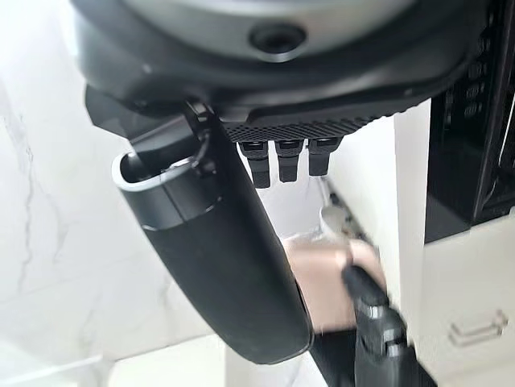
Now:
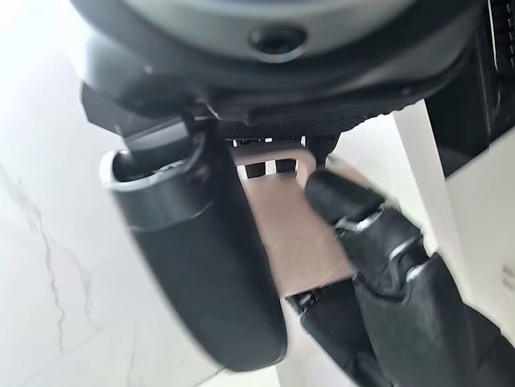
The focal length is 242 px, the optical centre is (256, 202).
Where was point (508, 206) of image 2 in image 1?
[468, 279]
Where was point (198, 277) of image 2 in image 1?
on the gripper
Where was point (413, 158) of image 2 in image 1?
[401, 224]
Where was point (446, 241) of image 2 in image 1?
[405, 296]
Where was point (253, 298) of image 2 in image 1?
on the gripper
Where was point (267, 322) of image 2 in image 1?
on the gripper
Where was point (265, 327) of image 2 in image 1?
on the gripper
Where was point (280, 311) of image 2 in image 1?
on the gripper
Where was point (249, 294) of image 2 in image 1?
on the gripper
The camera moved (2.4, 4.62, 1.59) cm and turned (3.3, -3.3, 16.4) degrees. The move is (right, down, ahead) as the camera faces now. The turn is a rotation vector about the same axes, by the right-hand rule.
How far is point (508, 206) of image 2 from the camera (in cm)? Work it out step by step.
In image 1: (468, 279)
Lens distortion: small
Corrected for the turn = (468, 279) rotated by (-3.3, 3.3, -16.4) degrees = (513, 229)
Shift in y = 229 - 206 = 23 px
Pixels from centre = 229 - 202 = 27 px
Depth = (focal length × move down - pixels from centre × move ahead) / shift = (242 × 4.62 - 27 × 1.59) / 23 = (1118.04 - 42.93) / 23 = 1075.11 / 23 = 46.7 cm
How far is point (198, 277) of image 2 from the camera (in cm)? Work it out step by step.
In image 1: it moves with the camera, so can't triangulate
Depth ≈ 6.4 cm
